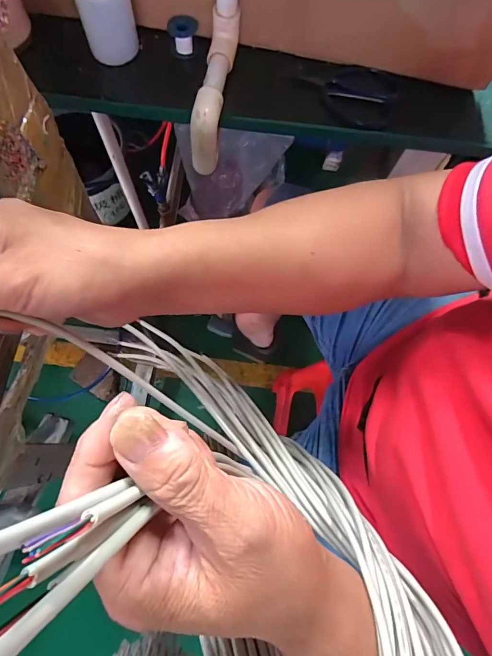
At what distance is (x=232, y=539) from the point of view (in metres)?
0.139

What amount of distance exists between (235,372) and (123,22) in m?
0.793

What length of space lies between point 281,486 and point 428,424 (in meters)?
0.125

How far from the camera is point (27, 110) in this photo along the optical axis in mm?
275

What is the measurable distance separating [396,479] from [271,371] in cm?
73.9

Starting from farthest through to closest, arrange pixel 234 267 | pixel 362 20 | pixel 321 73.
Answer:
pixel 321 73 > pixel 362 20 > pixel 234 267

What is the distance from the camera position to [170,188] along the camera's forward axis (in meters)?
0.986

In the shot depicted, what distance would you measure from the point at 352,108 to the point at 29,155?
0.308m

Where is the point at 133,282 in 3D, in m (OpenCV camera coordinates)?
(-0.064, -0.026, 0.214)

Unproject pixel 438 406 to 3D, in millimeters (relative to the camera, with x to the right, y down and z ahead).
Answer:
(149, 61, 305)

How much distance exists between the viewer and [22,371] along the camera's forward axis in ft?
0.961

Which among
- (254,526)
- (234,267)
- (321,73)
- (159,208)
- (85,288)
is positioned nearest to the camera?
(254,526)

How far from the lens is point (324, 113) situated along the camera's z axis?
0.396 metres

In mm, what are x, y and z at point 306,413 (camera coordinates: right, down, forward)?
(128, 182, 832)

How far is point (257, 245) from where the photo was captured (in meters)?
0.253

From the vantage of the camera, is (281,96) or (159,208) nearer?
(281,96)

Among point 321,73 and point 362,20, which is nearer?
point 362,20

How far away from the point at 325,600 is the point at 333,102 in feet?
1.381

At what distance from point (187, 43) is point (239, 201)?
2.058ft

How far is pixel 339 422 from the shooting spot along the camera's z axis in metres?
0.454

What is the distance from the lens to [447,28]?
35.9 centimetres

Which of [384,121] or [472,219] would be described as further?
[384,121]

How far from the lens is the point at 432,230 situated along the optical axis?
284 mm
